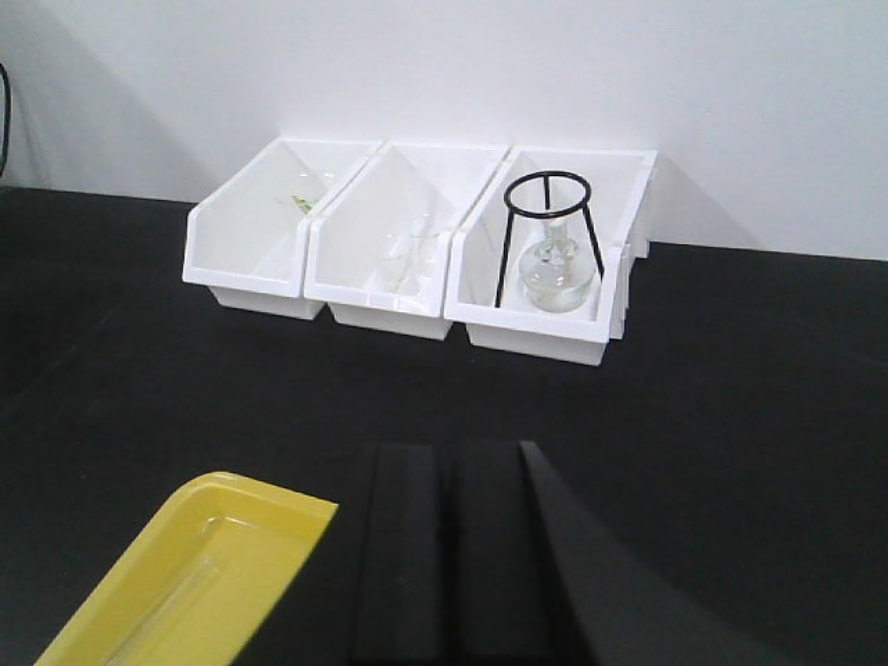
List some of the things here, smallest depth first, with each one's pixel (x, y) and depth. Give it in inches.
yellow plastic tray: [208, 568]; 21.3 in
clear glass flask: [557, 274]; 27.1 in
white plastic bin: [619, 179]; 28.7 in
white plastic bin: [378, 255]; 31.6 in
white plastic bin: [247, 242]; 32.9 in

